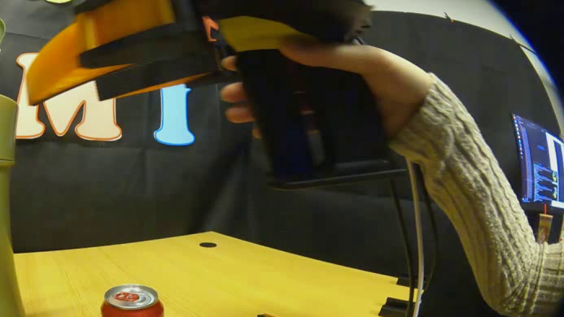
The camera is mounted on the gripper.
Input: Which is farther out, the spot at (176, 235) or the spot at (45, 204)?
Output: the spot at (176, 235)
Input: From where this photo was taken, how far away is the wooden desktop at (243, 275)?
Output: 50.0 cm
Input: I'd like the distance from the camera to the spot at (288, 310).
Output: 35.1 cm
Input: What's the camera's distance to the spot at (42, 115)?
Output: 43.8 cm
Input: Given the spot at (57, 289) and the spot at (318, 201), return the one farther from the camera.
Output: the spot at (318, 201)
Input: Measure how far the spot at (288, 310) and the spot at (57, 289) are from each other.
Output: 40.9 cm
